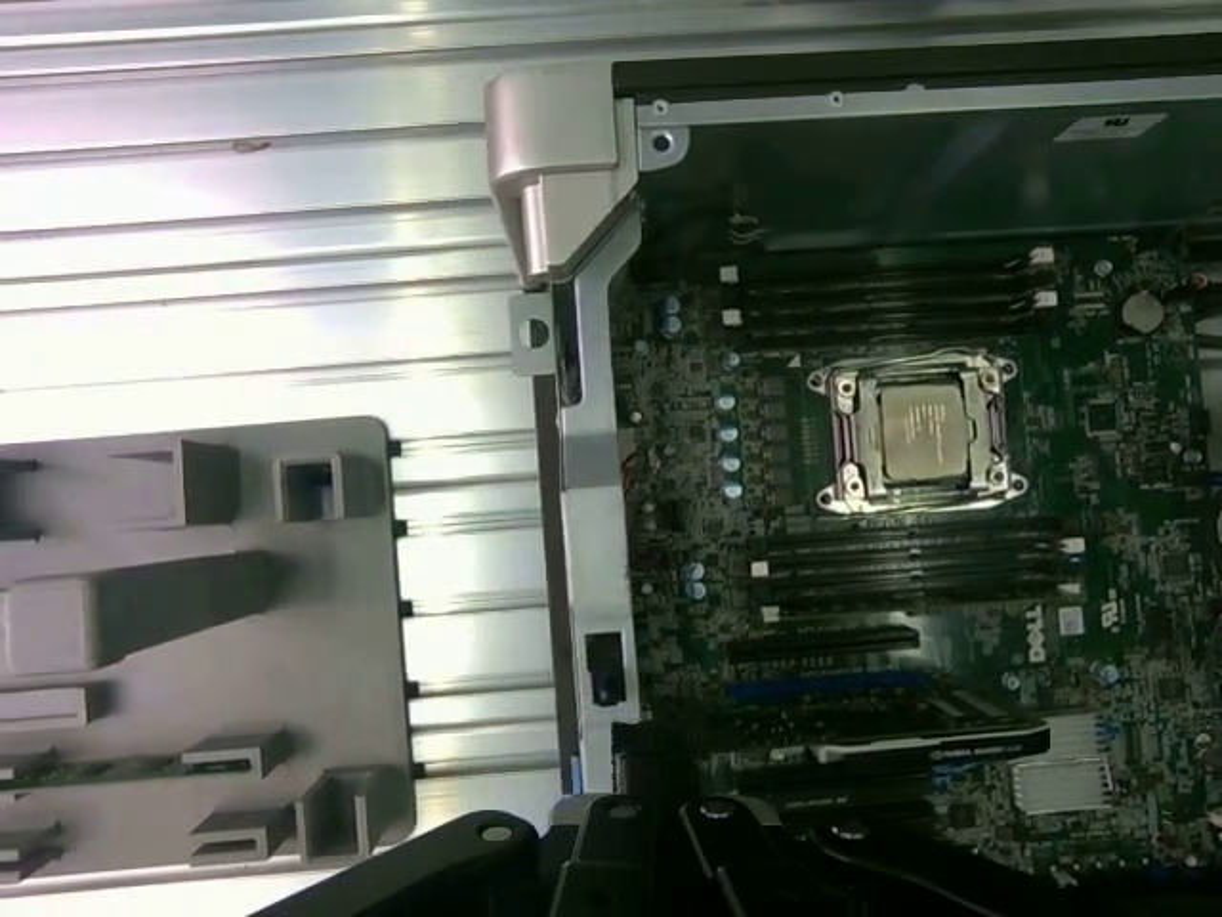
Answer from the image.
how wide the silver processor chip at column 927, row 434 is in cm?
4
